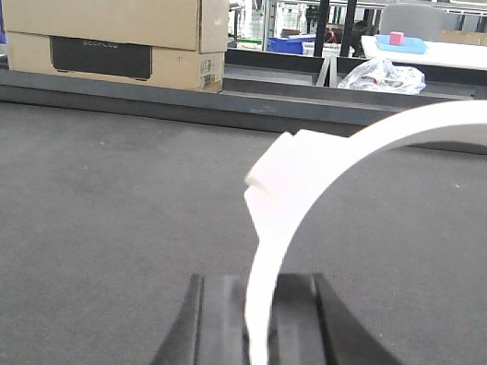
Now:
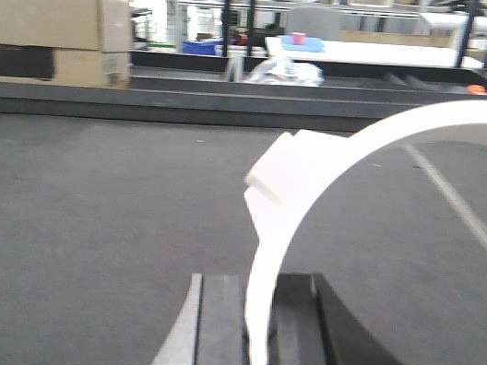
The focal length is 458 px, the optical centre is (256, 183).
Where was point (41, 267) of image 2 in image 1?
[132, 301]
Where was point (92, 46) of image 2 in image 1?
[190, 46]
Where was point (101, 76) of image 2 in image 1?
[198, 78]
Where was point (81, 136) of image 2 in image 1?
[174, 142]
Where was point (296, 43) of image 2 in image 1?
[393, 44]
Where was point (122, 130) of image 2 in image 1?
[215, 137]
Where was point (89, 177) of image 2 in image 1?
[183, 191]
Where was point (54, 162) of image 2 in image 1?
[147, 171]
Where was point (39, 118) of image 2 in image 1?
[132, 119]
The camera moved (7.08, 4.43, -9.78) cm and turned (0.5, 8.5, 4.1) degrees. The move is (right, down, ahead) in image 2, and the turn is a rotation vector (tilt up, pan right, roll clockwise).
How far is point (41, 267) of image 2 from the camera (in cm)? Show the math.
Match in image 1: (132, 301)
Lens distortion: small
Corrected for the turn = (132, 301) rotated by (-0.5, -8.5, -4.1) degrees = (65, 323)
Shift in y = 323 - 267 = 56 px
Pixels from centre = 323 - 183 = 140 px
Depth = (focal length · move down - pixels from centre · move ahead) / shift = (458 · 4.43 - 140 · (-9.78)) / 56 = (2028.94 - (-1369.2)) / 56 = 3398.14 / 56 = 60.7 cm
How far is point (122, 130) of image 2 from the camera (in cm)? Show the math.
Match in image 1: (215, 137)
Lens distortion: small
Corrected for the turn = (215, 137) rotated by (-0.5, -8.5, -4.1) degrees = (142, 146)
Shift in x = 142 - 122 = 20 px
Pixels from centre = 142 - 256 = -114 px
Depth = (focal length · move right - pixels from centre · move ahead) / shift = (458 · 7.08 - (-114) · (-9.78)) / 20 = (3242.64 - 1114.92) / 20 = 2127.72 / 20 = 106.4 cm
